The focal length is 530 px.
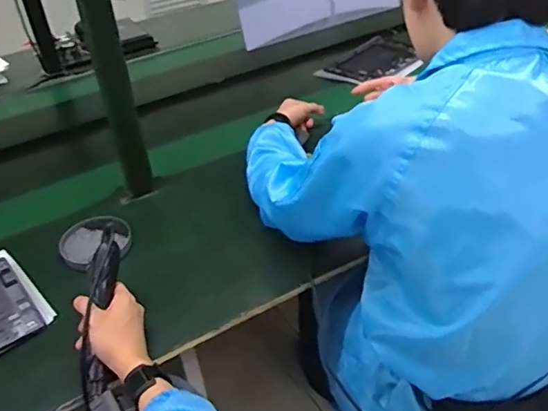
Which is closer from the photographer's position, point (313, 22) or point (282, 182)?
point (282, 182)

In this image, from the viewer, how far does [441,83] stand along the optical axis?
1.961 ft

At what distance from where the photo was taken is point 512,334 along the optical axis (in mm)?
647

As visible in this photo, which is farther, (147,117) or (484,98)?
(147,117)

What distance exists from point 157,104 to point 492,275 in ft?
3.183

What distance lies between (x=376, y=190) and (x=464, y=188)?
0.094 m

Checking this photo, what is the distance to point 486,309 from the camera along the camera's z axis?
0.603m

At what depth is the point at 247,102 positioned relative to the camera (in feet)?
4.450

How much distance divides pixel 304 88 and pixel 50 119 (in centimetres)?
65.4

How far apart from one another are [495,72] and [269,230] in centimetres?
44.0

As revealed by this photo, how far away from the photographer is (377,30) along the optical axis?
1.513 meters

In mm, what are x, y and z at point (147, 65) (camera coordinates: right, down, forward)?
(-370, -409, 1542)

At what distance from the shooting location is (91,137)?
3.984 ft

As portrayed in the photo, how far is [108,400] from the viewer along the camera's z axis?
610 millimetres

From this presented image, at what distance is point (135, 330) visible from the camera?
2.189ft

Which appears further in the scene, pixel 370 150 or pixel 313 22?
pixel 313 22

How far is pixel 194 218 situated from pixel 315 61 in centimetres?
70.9

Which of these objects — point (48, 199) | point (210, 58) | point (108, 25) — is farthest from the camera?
point (210, 58)

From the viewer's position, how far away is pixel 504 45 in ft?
1.977

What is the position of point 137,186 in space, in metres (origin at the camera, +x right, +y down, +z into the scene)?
(-0.253, -0.036, 0.971)

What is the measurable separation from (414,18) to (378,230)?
10.84 inches

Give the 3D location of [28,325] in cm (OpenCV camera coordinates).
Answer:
(-35.2, 17.3, 74.6)

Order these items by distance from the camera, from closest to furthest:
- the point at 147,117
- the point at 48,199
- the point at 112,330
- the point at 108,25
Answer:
the point at 112,330 → the point at 108,25 → the point at 48,199 → the point at 147,117
